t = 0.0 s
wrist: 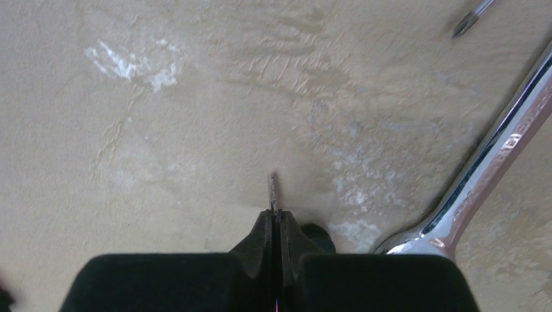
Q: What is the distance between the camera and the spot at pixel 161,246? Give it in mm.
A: Measured from the camera, the spot at pixel 161,246 is 174 millimeters away.
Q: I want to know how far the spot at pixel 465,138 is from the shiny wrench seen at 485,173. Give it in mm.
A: The spot at pixel 465,138 and the shiny wrench seen at 485,173 are 21 millimeters apart.
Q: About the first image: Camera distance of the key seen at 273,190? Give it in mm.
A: From where the picture was taken, the key seen at 273,190 is about 157 millimeters away.
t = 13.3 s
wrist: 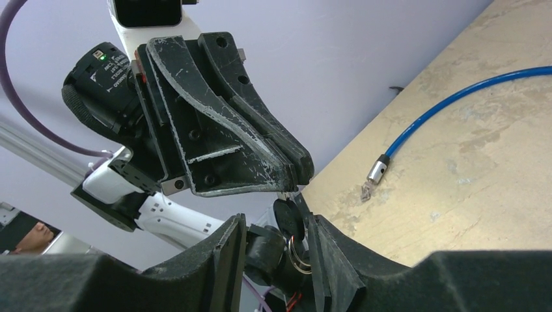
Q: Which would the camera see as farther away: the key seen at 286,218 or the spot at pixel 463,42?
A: Between the key seen at 286,218 and the spot at pixel 463,42, the one lying at greater depth is the spot at pixel 463,42.
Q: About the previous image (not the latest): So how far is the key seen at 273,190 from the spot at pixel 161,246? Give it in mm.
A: The key seen at 273,190 and the spot at pixel 161,246 sit about 81 millimeters from each other.
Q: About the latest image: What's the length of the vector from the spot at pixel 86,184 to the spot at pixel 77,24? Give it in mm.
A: The direct distance between the spot at pixel 86,184 and the spot at pixel 77,24 works out to 354 millimeters.
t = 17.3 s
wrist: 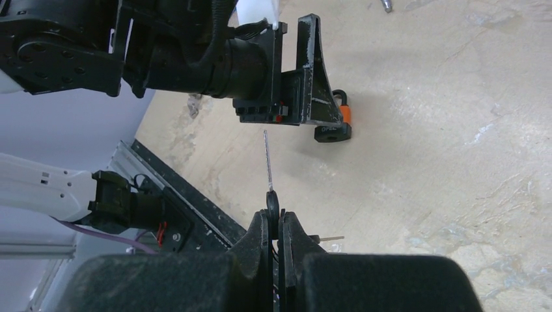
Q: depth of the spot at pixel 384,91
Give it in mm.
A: The spot at pixel 384,91 has a depth from the camera of 352 millimeters.
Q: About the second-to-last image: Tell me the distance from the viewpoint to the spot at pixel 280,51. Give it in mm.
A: The estimated depth of the spot at pixel 280,51 from the camera is 656 millimeters.
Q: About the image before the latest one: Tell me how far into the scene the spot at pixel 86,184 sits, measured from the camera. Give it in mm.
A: The estimated depth of the spot at pixel 86,184 from the camera is 435 millimeters.
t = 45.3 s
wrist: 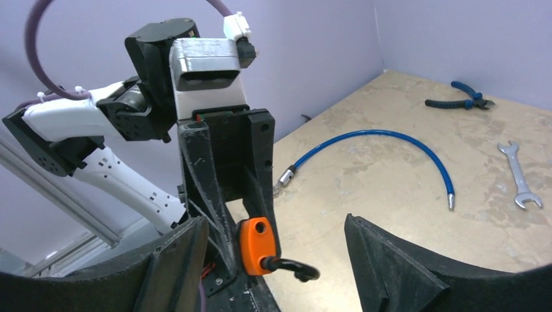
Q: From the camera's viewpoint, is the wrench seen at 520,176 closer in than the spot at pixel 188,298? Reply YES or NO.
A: NO.
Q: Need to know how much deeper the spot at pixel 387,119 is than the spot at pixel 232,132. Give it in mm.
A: The depth gap between the spot at pixel 232,132 and the farther spot at pixel 387,119 is 540 millimeters.
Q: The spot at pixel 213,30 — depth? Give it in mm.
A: The estimated depth of the spot at pixel 213,30 from the camera is 711 millimeters.
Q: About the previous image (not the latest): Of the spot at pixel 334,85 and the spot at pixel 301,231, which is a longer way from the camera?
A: Of the spot at pixel 334,85 and the spot at pixel 301,231, the more distant from the viewpoint is the spot at pixel 334,85.
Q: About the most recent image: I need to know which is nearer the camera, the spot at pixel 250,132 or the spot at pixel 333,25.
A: Comparing the spot at pixel 250,132 and the spot at pixel 333,25, the smaller distance from the camera belongs to the spot at pixel 250,132.
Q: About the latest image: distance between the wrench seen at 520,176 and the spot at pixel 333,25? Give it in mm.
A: The Euclidean distance from the wrench seen at 520,176 to the spot at pixel 333,25 measures 619 millimeters.
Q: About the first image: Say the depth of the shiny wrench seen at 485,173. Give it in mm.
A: The distance between the camera and the shiny wrench seen at 485,173 comes out to 143 millimeters.
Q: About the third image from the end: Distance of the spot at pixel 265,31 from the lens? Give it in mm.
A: The spot at pixel 265,31 sits 633 millimeters from the camera.
